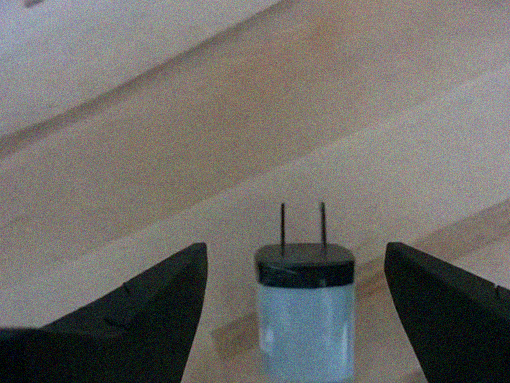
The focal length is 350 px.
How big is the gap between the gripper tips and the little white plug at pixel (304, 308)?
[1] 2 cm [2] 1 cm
1
